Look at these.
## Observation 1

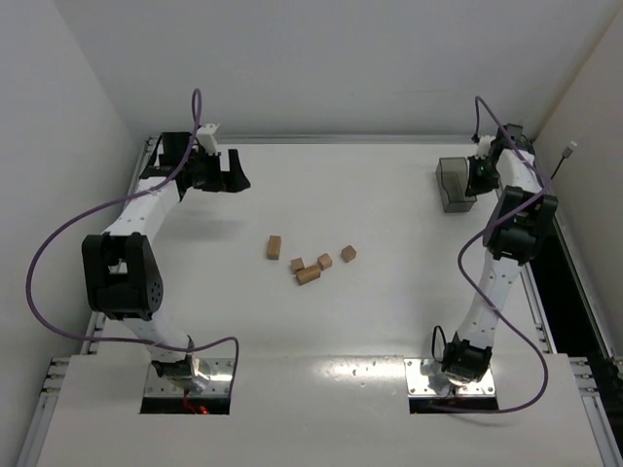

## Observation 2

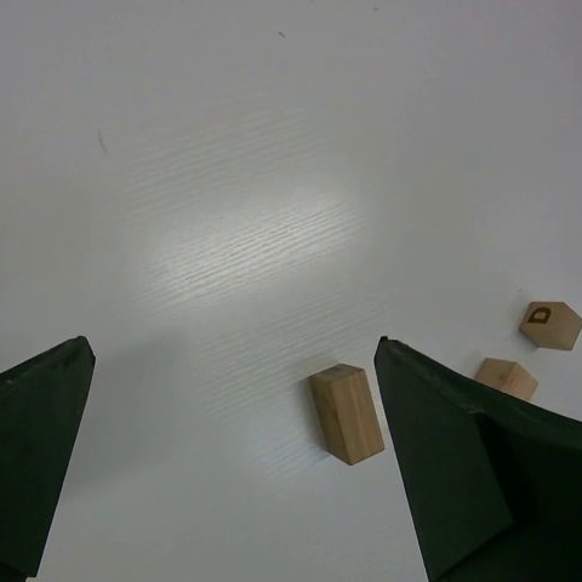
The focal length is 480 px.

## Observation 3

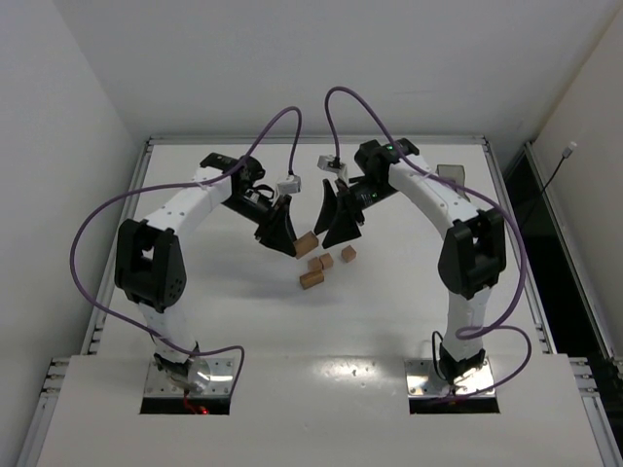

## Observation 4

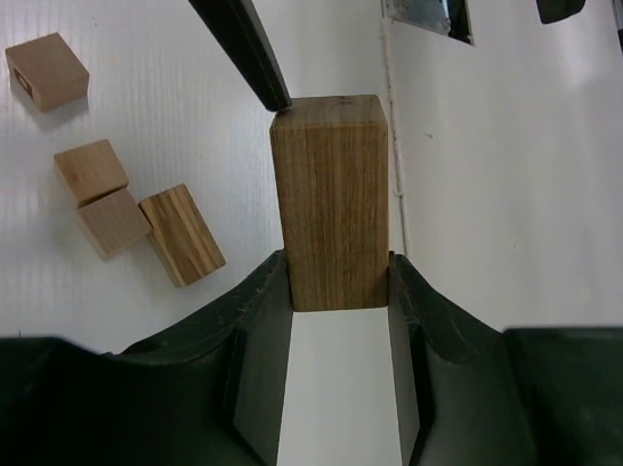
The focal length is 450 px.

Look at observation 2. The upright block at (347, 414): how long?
65 millimetres.
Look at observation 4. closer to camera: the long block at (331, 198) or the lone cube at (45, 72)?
The long block.
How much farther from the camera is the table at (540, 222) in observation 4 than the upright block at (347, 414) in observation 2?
211 millimetres.
